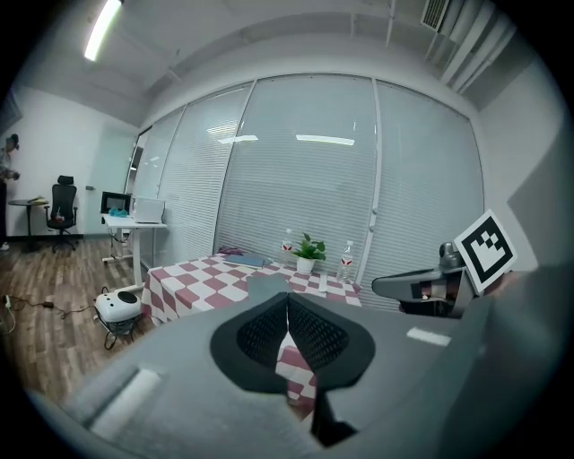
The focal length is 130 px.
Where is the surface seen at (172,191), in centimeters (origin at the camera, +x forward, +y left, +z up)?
(120.1, 124.8, 40.8)

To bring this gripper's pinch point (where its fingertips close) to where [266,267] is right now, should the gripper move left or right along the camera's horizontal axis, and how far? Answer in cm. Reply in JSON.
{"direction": "left", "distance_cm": 11.9}

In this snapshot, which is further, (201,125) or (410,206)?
(201,125)

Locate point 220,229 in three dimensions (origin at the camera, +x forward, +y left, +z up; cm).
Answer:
(102.8, 53.5, -1.2)

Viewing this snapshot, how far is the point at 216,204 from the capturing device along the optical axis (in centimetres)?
101.0

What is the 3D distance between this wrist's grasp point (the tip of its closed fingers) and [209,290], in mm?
428

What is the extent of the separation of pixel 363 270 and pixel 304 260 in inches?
15.34

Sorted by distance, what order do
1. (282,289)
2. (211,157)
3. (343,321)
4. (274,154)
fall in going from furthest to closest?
(211,157), (274,154), (282,289), (343,321)

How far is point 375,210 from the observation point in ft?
2.406

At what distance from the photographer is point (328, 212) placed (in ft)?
2.682

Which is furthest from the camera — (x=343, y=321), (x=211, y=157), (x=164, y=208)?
(x=164, y=208)

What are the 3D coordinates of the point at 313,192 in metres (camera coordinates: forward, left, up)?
(0.840, -0.172, 0.232)

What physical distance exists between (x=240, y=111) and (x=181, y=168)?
84.4 cm

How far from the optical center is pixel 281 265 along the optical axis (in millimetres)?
818

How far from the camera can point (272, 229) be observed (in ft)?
2.998

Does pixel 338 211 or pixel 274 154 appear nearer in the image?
pixel 338 211

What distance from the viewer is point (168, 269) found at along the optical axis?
439 millimetres

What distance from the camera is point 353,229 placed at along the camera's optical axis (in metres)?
0.778

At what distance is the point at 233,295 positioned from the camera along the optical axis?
41.4 centimetres

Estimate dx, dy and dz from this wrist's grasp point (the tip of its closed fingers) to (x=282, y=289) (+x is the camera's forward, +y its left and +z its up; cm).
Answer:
(39.9, 2.6, -18.7)

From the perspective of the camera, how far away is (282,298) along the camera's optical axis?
9.8cm

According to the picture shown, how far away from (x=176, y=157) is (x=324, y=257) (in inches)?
72.76

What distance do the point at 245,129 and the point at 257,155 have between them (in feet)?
1.038

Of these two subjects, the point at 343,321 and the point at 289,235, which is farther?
the point at 289,235

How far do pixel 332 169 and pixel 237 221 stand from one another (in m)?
0.763

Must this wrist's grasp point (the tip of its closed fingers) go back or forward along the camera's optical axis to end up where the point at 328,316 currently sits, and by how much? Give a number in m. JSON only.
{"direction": "back", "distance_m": 0.041}

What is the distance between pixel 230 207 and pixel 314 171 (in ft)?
2.216
